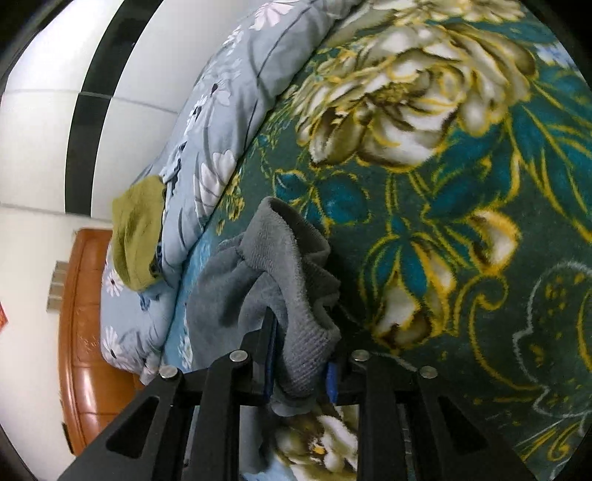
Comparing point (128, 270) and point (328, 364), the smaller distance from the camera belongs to point (328, 364).
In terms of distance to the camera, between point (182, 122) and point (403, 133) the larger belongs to point (182, 122).
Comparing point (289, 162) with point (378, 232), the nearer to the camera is point (378, 232).
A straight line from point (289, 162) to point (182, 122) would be 880 mm long.
